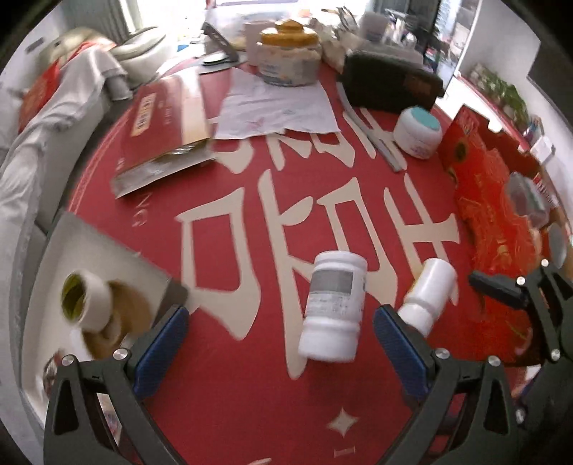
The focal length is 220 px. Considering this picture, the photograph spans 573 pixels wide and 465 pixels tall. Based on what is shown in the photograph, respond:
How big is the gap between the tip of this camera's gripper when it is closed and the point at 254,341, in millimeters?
47

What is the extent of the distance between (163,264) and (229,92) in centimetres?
27.0

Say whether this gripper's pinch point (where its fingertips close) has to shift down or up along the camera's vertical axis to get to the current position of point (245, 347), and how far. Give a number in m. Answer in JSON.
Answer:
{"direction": "down", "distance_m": 0.042}

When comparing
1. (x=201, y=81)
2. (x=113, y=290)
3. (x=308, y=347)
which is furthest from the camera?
(x=201, y=81)

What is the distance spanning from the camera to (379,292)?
0.543 feet

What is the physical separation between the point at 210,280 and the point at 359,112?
0.289 metres

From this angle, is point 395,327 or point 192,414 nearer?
point 395,327

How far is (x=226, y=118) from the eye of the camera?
0.244 meters

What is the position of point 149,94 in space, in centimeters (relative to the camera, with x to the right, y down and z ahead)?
(-22.9, -26.0, 26.6)

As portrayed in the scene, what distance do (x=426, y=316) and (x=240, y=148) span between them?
23.8cm

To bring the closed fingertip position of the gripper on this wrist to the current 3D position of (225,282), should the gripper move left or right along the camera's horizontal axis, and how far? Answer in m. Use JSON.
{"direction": "left", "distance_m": 0.044}

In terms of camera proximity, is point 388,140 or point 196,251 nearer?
point 196,251

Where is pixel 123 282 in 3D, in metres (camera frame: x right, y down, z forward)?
(-0.146, 0.035, 0.163)

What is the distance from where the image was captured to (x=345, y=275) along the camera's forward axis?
13.1 cm

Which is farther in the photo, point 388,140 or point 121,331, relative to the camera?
point 388,140

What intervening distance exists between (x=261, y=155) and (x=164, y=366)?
21.0 cm

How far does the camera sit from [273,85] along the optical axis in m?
0.279

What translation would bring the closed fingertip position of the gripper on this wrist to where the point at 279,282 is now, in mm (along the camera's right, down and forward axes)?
(-1, -6, 39)

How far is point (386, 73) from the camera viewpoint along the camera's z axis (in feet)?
0.662

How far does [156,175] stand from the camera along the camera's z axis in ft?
0.619

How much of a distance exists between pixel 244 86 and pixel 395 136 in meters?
0.237

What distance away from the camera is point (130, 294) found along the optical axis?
14.6 centimetres

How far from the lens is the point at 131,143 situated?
0.210 meters

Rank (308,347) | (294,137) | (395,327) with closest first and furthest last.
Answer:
1. (395,327)
2. (308,347)
3. (294,137)

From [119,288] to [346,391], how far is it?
0.662 ft

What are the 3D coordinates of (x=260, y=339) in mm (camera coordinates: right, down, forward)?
(-15, 71, 153)

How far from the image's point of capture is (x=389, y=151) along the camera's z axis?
229 mm
